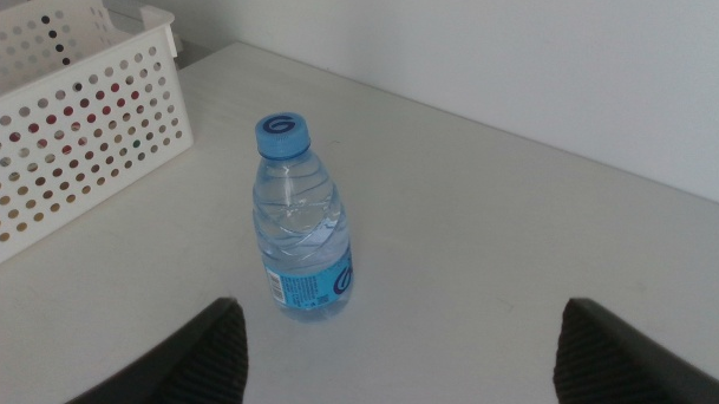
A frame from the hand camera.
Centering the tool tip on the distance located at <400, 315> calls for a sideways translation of 0.014 m to the right.
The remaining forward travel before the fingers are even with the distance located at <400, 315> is 0.247 m.
